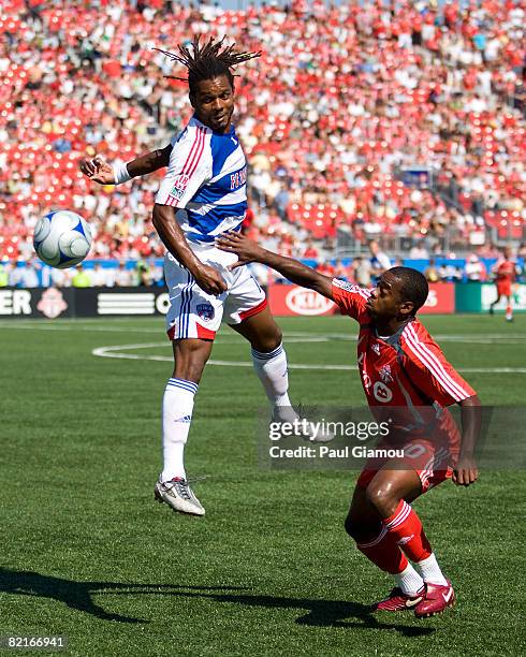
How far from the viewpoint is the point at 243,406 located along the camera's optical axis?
28844 millimetres

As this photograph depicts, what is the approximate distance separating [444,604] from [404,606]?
0.37 metres

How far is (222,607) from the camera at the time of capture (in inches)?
456

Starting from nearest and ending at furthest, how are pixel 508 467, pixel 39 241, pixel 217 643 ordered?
pixel 217 643, pixel 39 241, pixel 508 467

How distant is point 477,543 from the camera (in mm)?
14383

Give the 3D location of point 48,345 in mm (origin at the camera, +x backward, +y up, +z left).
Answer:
(-49719, -342, 4401)

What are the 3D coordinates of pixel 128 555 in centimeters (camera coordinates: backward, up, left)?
(-1382, -130, 77)

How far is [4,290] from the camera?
222 feet

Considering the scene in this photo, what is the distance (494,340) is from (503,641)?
40970 millimetres

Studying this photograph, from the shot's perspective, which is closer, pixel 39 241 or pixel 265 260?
pixel 265 260

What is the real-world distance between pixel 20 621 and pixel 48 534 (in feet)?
13.5

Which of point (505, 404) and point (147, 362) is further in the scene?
point (147, 362)

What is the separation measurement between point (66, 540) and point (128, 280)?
5582 centimetres

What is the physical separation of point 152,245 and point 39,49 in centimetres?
904

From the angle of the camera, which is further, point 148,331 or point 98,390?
point 148,331

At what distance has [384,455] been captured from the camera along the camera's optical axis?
37.0 ft

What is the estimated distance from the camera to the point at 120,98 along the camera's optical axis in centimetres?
7856

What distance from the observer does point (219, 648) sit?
1015cm

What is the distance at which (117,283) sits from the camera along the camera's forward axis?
70.7m

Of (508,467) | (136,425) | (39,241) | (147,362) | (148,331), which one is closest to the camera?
(39,241)

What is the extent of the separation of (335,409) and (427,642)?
32.0ft

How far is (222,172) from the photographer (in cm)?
1398

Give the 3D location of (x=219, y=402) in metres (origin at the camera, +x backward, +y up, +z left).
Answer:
(-29.73, -0.90, 0.53)
